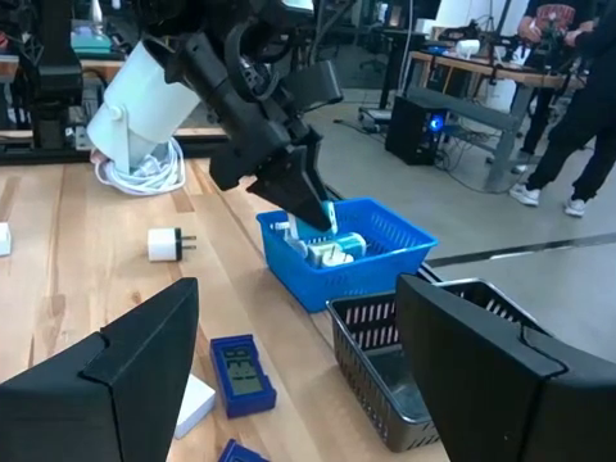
camera depth of the blue bin at (406, 254): 39.4 centimeters
the blue bin at (406, 254) L/R: right
